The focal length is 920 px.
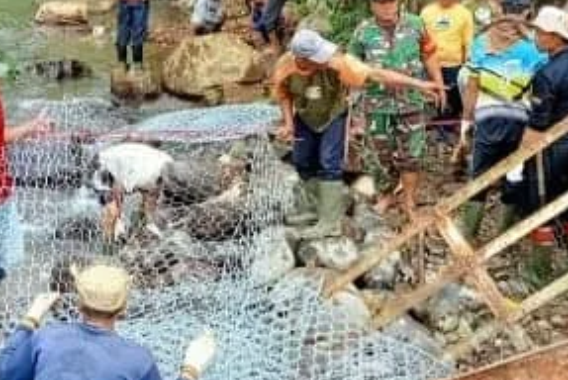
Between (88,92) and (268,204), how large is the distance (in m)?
5.32

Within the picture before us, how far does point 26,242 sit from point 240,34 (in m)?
5.86

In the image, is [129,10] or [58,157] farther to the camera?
[129,10]

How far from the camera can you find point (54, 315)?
5.00 m

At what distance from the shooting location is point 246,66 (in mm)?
9873

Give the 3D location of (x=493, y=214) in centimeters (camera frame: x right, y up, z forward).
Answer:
(138, -16, 611)

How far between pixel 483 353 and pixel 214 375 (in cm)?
127

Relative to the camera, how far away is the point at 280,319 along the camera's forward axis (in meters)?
4.45

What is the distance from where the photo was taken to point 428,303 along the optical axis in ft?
15.7

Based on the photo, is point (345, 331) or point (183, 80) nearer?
point (345, 331)

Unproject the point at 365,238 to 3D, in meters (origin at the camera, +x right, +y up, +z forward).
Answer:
(0.48, -0.28, 5.46)

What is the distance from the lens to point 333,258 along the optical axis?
5.03 metres

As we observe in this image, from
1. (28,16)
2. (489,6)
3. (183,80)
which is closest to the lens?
(489,6)

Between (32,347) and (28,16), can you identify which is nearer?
(32,347)

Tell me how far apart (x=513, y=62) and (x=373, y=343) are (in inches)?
75.9

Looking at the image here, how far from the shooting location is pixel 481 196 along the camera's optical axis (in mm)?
5410

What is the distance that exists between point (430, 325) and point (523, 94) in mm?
1441

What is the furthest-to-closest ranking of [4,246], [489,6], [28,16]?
[28,16], [489,6], [4,246]

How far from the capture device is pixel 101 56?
12.2 m

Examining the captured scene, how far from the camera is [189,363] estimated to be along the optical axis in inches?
133

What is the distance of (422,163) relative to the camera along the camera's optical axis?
644 cm

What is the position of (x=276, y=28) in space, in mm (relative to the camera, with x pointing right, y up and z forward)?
(-92, 1871, 10512)

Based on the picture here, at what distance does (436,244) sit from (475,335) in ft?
5.04
